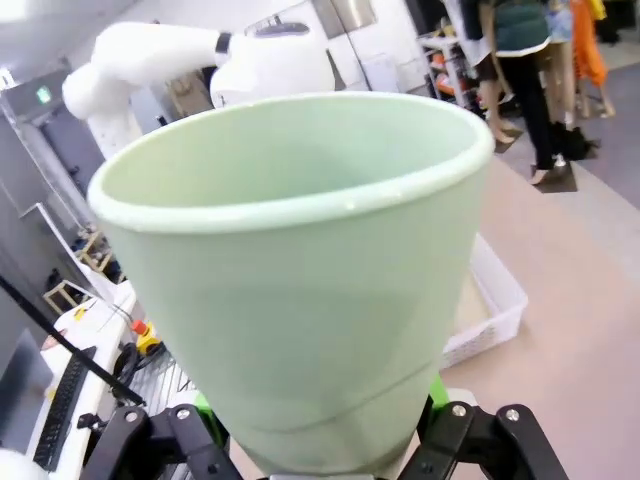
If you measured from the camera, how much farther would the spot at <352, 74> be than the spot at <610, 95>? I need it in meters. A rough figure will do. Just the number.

1.4

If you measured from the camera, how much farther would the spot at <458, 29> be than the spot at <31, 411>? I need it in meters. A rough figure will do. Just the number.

1.0

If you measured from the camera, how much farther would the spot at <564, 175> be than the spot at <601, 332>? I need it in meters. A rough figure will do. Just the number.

1.4

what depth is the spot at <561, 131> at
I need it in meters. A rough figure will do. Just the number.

1.8

